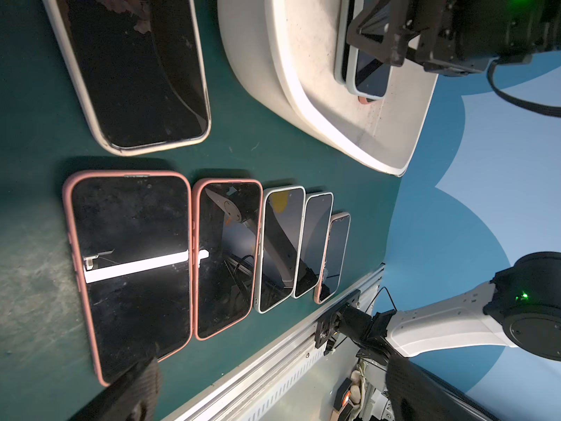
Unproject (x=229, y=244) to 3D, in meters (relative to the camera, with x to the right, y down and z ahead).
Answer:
(-0.050, 0.031, 0.223)

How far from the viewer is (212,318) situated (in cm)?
22.8

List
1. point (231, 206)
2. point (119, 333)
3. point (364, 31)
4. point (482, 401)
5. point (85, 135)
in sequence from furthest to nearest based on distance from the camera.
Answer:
point (482, 401) > point (364, 31) > point (231, 206) > point (119, 333) > point (85, 135)

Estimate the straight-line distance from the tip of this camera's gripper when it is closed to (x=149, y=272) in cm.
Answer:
12.4

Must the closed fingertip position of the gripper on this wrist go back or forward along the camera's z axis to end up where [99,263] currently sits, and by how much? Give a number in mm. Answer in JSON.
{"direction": "forward", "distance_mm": 53}

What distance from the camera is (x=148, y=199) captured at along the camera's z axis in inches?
6.27

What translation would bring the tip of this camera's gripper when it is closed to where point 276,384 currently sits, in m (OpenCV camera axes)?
(-0.005, 0.214, 0.283)

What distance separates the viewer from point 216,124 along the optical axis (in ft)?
0.643

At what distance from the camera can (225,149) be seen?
0.208m

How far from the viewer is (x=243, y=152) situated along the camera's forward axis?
0.735 feet

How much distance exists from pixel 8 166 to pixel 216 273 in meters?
0.150

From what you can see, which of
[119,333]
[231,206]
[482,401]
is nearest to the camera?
[119,333]

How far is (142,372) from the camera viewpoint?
0.250 feet

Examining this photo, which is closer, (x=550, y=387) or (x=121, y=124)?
(x=121, y=124)

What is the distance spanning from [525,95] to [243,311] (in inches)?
29.62

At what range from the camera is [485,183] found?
0.611m

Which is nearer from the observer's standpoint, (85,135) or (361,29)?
(85,135)

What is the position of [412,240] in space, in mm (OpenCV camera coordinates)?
(395, 86, 714)

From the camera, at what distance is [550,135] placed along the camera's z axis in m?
0.545

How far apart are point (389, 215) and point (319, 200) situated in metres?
0.403

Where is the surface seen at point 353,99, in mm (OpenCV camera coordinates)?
(102, -145, 346)

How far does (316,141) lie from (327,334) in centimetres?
36.3

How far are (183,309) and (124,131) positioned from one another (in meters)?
0.138

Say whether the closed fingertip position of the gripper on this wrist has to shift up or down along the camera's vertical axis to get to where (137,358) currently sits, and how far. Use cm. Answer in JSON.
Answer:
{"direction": "down", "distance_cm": 5.2}

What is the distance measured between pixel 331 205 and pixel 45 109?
31.6cm

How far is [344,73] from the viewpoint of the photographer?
29.8cm

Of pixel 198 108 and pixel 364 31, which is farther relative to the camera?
pixel 364 31
